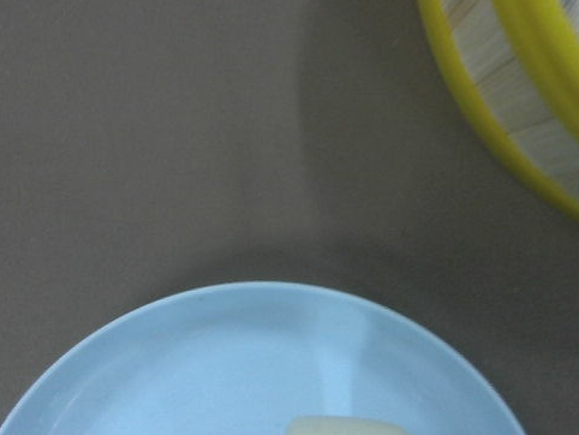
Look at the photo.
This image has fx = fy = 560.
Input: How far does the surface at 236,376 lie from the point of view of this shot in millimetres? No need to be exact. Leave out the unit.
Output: 202
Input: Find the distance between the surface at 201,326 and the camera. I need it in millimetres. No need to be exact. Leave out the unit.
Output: 196
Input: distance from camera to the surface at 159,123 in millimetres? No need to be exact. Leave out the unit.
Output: 208
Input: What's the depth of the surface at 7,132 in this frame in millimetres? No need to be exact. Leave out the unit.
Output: 208
